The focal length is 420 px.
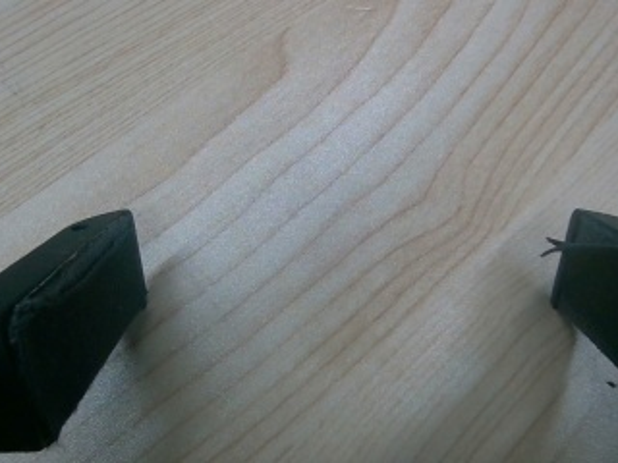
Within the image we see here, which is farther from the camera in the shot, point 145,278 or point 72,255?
point 145,278

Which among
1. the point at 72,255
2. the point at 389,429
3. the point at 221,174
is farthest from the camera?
the point at 221,174

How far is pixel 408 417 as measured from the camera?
0.294 feet

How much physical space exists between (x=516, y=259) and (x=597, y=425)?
0.039 m

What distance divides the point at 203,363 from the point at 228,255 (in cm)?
2.6

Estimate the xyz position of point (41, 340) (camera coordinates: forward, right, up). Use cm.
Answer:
(5.8, -3.7, -1.5)

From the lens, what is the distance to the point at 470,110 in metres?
0.116

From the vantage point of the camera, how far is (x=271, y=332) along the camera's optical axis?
0.096 metres

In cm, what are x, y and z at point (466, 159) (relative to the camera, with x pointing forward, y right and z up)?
(11.1, 4.2, 1.9)

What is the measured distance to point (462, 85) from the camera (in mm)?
119

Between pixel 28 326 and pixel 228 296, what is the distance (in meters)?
0.047

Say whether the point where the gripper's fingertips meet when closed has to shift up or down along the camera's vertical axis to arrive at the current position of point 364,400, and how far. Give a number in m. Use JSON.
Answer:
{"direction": "down", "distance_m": 0.035}

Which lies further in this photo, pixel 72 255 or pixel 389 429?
pixel 389 429

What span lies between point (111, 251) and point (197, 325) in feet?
0.097

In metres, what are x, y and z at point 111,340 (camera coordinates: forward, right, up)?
(0.076, -0.036, -0.020)

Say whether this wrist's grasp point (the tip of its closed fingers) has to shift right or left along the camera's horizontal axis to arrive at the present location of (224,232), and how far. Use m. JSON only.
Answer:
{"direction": "left", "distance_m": 0.033}

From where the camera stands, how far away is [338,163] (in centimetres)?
11.1

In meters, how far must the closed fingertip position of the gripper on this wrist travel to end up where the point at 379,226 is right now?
0.009

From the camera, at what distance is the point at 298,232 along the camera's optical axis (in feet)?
0.343

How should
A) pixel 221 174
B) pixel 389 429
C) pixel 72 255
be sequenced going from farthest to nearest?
pixel 221 174 > pixel 389 429 > pixel 72 255

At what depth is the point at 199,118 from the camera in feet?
0.382

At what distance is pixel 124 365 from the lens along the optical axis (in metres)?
0.094

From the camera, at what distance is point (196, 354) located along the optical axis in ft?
0.311

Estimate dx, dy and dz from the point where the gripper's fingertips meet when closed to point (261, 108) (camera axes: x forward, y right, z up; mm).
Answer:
(6, -25, 36)

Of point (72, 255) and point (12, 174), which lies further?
point (12, 174)

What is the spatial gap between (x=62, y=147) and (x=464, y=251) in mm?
109
